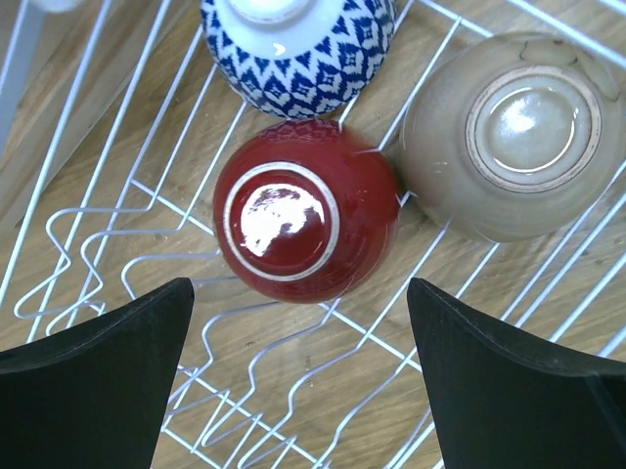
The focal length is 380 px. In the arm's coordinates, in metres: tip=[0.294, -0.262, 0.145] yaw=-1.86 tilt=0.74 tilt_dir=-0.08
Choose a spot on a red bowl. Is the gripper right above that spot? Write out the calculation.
Red bowl: at (305, 199)
Going straight down, the gripper lands at: (317, 265)
Offset right in the picture ≈ -0.005 m
Offset up in the picture ≈ 0.032 m
Picture right, in the arm's axes = (cos(yaw), sin(yaw)) = (cos(-1.86), sin(-1.86)) = (-0.285, -0.958)
Picture up, in the arm's axes = (-sin(yaw), cos(yaw)) = (0.958, -0.285)
Move = offset right × picture right + offset up × picture up = -0.005 × (-0.285, -0.958) + 0.032 × (0.958, -0.285) = (0.032, -0.004) m
New position = tip + move = (0.294, -0.262) + (0.032, -0.004) = (0.326, -0.266) m
Distance to move = √(0.032² + (-0.004)²) = 0.032 m
Lined up (within 0.02 m)? 0.032 ≥ 0.02, so no
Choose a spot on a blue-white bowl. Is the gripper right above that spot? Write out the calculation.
Blue-white bowl: at (298, 58)
Going straight down, the gripper lands at: (317, 265)
Offset right in the picture ≈ -0.014 m
Offset up in the picture ≈ 0.102 m
Picture right, in the arm's axes = (cos(yaw), sin(yaw)) = (cos(-1.86), sin(-1.86)) = (-0.285, -0.958)
Picture up, in the arm's axes = (-sin(yaw), cos(yaw)) = (0.958, -0.285)
Move = offset right × picture right + offset up × picture up = -0.014 × (-0.285, -0.958) + 0.102 × (0.958, -0.285) = (0.102, -0.016) m
New position = tip + move = (0.294, -0.262) + (0.102, -0.016) = (0.396, -0.278) m
Distance to move = √(0.102² + (-0.016)²) = 0.103 m
Lined up (within 0.02 m)? 0.103 ≥ 0.02, so no
